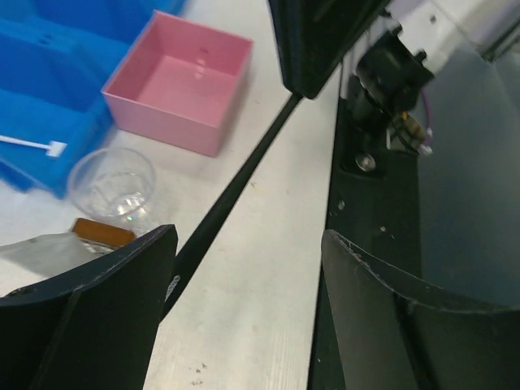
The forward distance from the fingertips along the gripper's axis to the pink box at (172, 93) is 35.4 centimetres.
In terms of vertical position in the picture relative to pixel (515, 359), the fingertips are further up.
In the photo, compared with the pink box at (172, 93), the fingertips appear lower.
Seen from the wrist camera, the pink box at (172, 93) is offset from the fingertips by 13.3 centimetres left.
